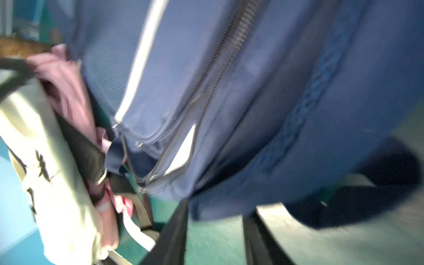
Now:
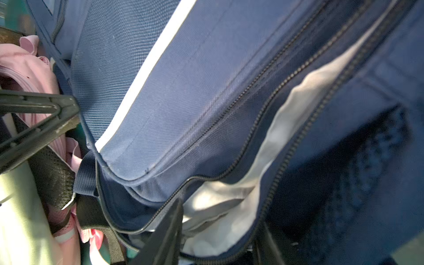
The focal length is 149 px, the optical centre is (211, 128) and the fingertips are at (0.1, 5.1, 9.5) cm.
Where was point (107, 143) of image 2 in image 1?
[127, 111]
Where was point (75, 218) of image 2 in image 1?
[110, 193]
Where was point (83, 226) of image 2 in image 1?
[116, 193]
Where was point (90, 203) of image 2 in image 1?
[119, 179]
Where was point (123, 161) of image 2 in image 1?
[142, 123]
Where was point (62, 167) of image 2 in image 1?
[94, 149]
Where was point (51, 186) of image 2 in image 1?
[88, 164]
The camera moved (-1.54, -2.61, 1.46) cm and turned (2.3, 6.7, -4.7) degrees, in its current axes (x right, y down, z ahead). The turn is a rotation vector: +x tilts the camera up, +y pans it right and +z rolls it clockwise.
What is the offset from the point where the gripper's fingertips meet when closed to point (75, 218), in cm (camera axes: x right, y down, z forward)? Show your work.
Match in image 1: (110, 193)
Lens distortion: small
Corrected for the turn = (110, 193) rotated by (-2.3, -6.7, 4.7) degrees = (74, 197)
Shift in y = 197 − 218 = -21 px
Pixels from centre = 197 − 128 = 69 px
Depth = (focal length × move down − pixels from centre × move ahead) ÷ shift = (149 × (-2.61) − 69 × 1.46) ÷ (-21) = (-388.89 − 100.74) ÷ (-21) = -489.63 ÷ (-21) = 23.3 cm
Right of the camera ≈ -21.3 cm
Down from the camera ≈ 13.2 cm
Offset = (right, down, depth) − fingertips = (-21.3, 13.2, 23.3) − (0.1, 5.1, 9.5) = (-21.4, 8.1, 13.8) cm
If I closed now, would that point be between the fingertips? no
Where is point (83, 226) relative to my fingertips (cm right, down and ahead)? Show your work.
Match in image 1: (116, 193)
Lens distortion: small
Corrected for the turn = (116, 193) rotated by (-2.3, -6.7, 4.7) degrees = (81, 197)
Shift in y = 197 − 226 = -29 px
Pixels from centre = 197 − 128 = 69 px
Depth = (focal length × move down − pixels from centre × move ahead) ÷ shift = (149 × (-2.61) − 69 × 1.46) ÷ (-29) = (-388.89 − 100.74) ÷ (-29) = -489.63 ÷ (-29) = 16.9 cm
Right of the camera ≈ -14.5 cm
Down from the camera ≈ 10.5 cm
Offset = (right, down, depth) − fingertips = (-14.5, 10.5, 16.9) − (0.1, 5.1, 9.5) = (-14.6, 5.4, 7.4) cm
If I closed now, would that point be between the fingertips? no
